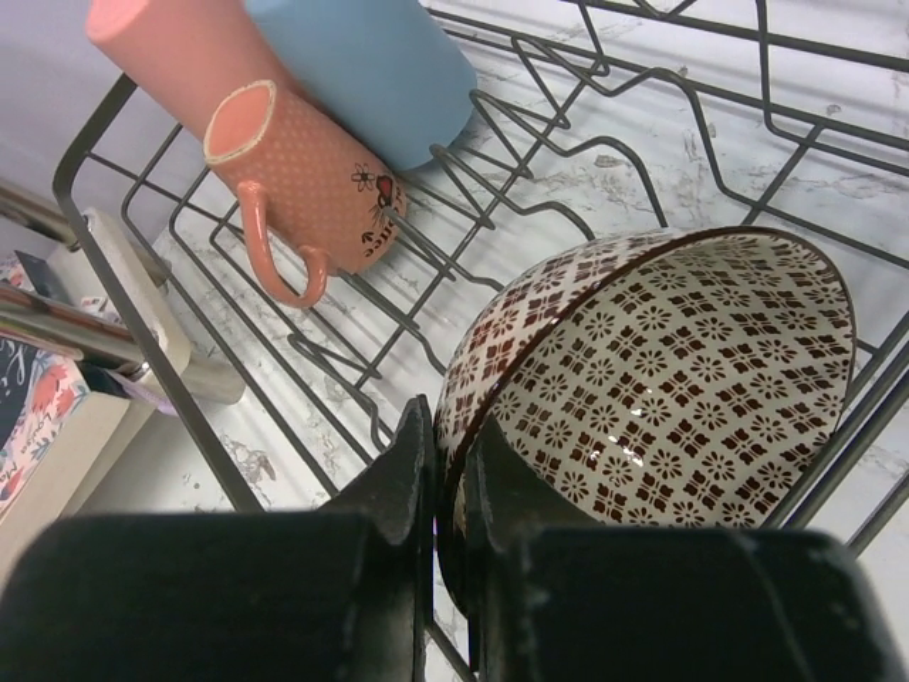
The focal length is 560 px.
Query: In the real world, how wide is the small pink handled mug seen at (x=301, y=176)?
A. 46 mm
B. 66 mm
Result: B
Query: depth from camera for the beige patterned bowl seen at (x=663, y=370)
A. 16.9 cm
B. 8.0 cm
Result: A
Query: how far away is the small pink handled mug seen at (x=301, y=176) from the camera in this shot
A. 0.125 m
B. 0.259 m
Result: B
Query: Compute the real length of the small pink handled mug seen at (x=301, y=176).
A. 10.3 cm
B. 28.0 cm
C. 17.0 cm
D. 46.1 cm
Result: A
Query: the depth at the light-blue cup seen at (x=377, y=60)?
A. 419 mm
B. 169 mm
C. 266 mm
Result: C
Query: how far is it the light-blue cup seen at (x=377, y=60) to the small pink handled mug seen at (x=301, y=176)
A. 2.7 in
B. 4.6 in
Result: A
